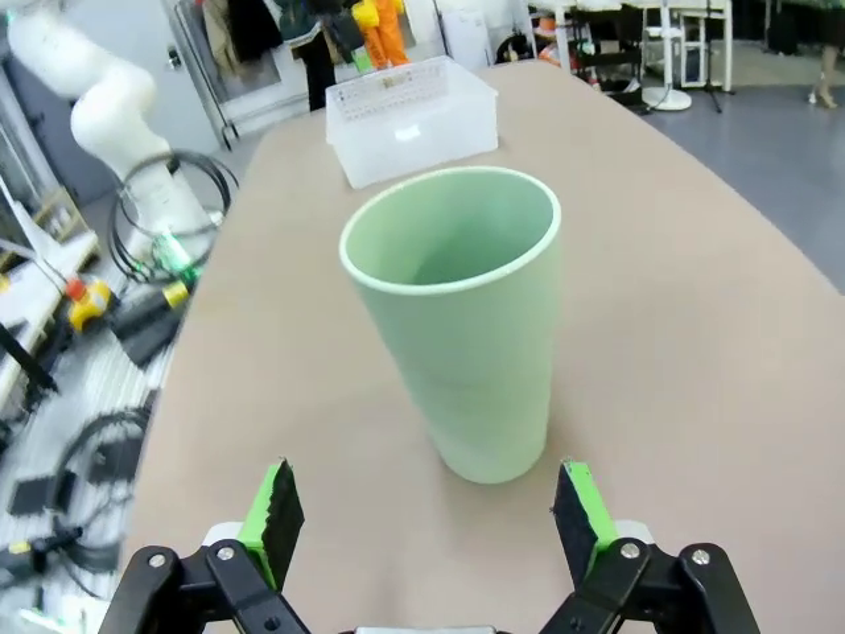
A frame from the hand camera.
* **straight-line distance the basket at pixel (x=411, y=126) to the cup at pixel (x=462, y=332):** 42.0 centimeters
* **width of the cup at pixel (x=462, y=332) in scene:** 7.5 centimeters
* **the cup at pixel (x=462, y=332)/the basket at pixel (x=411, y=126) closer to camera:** the cup
